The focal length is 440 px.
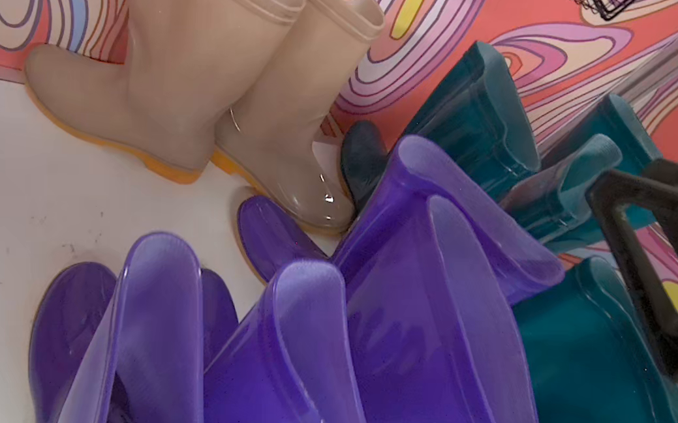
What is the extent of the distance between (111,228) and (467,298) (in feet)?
1.24

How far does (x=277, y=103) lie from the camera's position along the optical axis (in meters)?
0.49

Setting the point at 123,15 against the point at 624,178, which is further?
the point at 123,15

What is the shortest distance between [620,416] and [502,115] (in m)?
0.26

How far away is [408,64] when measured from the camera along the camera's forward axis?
0.69 m

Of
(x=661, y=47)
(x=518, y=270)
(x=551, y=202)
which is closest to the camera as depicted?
(x=518, y=270)

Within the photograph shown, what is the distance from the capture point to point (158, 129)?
0.47m

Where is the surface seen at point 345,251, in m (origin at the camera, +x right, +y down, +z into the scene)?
(0.004, 0.036, 0.419)

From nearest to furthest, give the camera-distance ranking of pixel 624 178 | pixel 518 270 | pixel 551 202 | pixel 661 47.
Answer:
pixel 624 178 → pixel 518 270 → pixel 551 202 → pixel 661 47

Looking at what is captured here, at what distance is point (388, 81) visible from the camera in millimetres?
712

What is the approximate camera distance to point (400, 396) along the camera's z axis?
1.043 ft

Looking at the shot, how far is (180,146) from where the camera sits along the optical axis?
19.35 inches

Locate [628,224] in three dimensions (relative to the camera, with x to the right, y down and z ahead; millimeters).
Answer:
(120, 6, 205)

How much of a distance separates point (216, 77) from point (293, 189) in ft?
0.62

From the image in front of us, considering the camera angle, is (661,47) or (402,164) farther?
(661,47)

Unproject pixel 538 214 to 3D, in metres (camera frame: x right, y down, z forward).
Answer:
(0.189, 0.003, 0.457)

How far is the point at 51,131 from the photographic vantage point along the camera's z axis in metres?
0.48

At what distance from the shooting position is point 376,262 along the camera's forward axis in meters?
0.37

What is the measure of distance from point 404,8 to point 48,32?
45.3 centimetres

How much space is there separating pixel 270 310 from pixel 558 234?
1.138ft

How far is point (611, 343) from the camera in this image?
1.313 ft

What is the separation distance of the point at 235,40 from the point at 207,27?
27 mm

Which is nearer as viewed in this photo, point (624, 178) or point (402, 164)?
point (624, 178)
